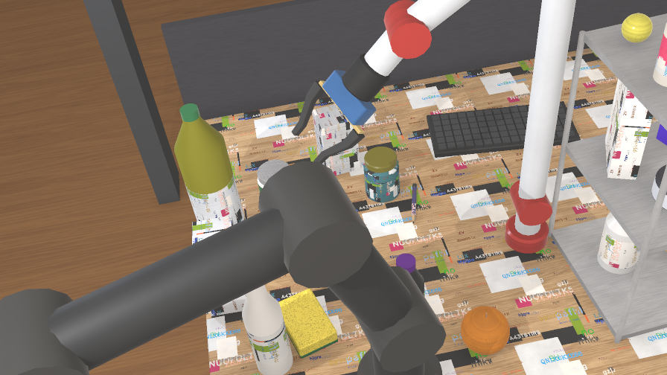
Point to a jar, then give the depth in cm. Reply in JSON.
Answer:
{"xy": [381, 174], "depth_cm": 138.8}

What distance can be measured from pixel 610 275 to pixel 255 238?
0.727 metres

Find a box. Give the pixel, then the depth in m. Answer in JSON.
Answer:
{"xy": [333, 134], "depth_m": 1.439}

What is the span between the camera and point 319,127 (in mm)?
1435

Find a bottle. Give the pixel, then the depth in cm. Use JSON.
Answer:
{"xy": [266, 332], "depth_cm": 110.0}

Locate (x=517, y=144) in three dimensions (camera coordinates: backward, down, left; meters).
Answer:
(-1.510, -0.089, -0.381)

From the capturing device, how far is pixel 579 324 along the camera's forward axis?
1.201 metres

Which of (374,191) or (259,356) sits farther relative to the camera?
(374,191)

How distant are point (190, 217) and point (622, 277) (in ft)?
5.763

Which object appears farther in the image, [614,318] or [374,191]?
[374,191]

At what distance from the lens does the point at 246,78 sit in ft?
5.372

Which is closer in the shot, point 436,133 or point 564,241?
point 564,241

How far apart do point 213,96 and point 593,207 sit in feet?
2.785

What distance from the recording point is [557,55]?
3.409 ft

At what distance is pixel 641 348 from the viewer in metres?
1.158

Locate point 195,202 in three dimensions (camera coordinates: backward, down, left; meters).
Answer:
(-1.312, 0.027, 0.248)

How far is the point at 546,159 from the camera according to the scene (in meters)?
1.179

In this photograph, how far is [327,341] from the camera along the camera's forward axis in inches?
47.53

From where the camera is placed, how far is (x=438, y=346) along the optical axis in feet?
3.329

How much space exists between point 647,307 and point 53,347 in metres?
0.922

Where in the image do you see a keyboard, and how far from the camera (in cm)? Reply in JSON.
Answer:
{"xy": [487, 130], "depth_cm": 154.6}
